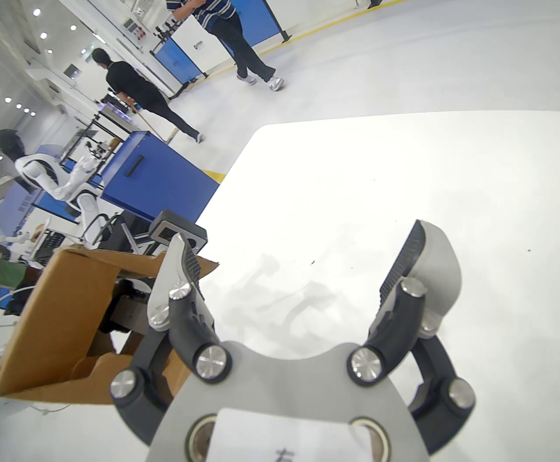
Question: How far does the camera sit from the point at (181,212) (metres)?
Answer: ~1.35 m.

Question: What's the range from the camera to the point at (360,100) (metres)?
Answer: ~1.57 m.

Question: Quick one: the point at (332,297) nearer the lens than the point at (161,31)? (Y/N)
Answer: Y.

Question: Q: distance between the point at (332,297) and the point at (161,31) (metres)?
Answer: ~6.23 m.

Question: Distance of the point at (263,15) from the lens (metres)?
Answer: ~2.91 m.

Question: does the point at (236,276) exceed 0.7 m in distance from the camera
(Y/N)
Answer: N.

